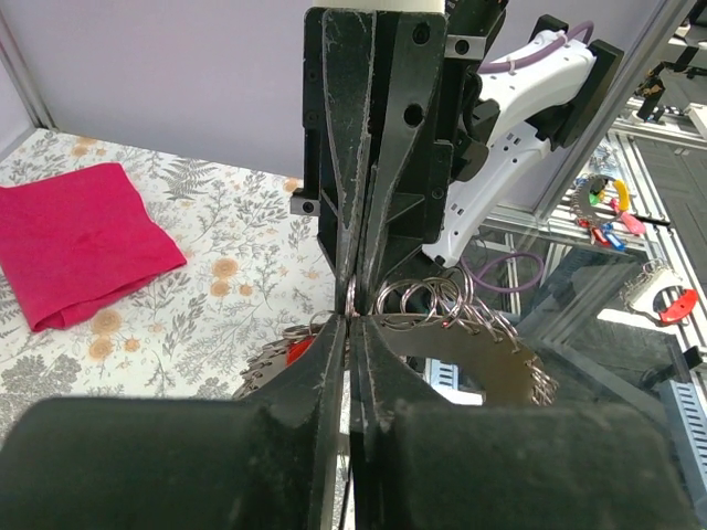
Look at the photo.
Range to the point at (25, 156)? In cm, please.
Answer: 78.1 cm
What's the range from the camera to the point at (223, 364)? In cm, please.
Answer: 58.1 cm
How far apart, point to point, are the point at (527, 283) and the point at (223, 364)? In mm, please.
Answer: 519 mm
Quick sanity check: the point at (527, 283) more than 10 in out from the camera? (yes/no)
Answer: yes
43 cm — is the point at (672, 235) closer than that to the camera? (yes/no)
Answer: no
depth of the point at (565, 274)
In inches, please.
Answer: 30.5 in
